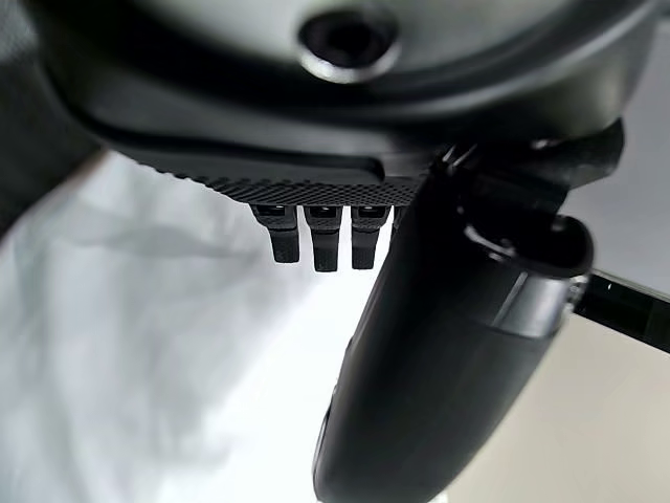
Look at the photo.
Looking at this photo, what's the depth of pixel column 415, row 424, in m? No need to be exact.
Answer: From the lens, pixel column 415, row 424 is about 0.06 m away.
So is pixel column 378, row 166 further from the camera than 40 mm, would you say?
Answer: Yes.
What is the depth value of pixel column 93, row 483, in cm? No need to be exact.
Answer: From the viewpoint of this photo, pixel column 93, row 483 is 19 cm away.
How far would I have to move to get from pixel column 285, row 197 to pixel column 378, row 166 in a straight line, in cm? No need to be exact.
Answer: Measured point to point, pixel column 285, row 197 and pixel column 378, row 166 are 4 cm apart.
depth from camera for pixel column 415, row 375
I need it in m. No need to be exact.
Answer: Seen from the camera, pixel column 415, row 375 lies at a depth of 0.06 m.
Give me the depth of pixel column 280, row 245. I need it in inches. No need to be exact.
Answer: The camera sees pixel column 280, row 245 at a depth of 7 in.
